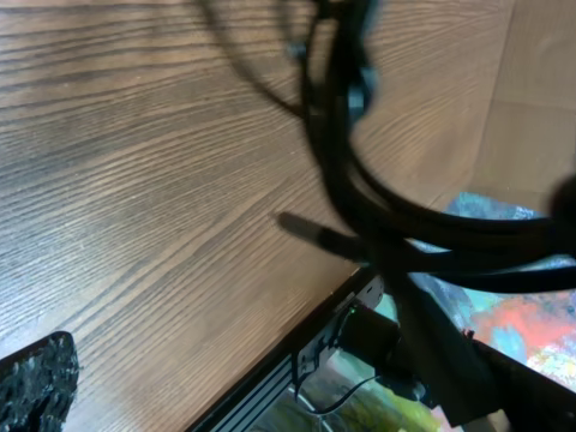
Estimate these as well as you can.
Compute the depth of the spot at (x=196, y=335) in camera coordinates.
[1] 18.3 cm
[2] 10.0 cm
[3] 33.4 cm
[3]
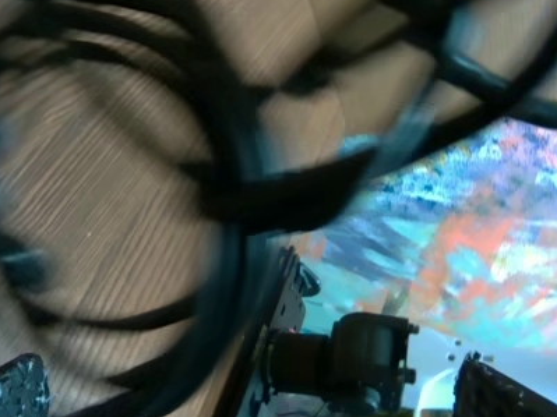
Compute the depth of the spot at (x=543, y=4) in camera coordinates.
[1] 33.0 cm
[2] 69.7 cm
[2]
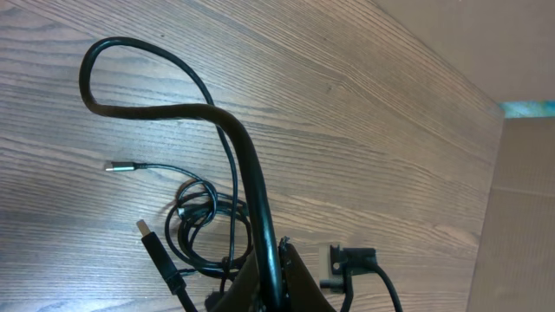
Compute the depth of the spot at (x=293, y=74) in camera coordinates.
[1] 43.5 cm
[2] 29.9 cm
[1]
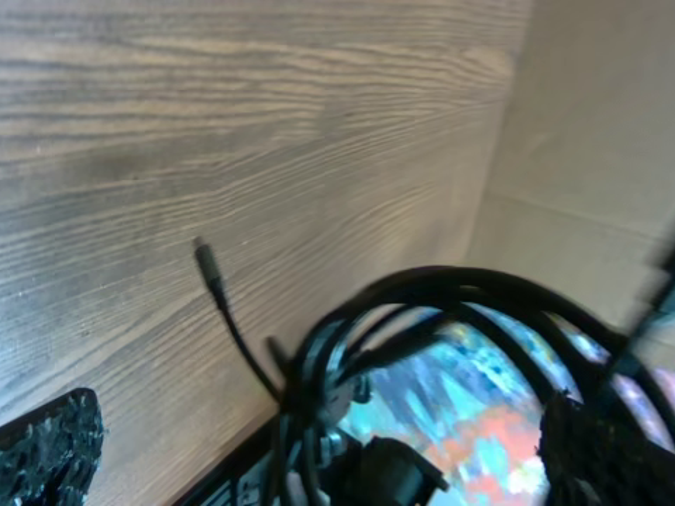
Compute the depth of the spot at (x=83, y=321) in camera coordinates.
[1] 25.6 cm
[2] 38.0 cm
[1]
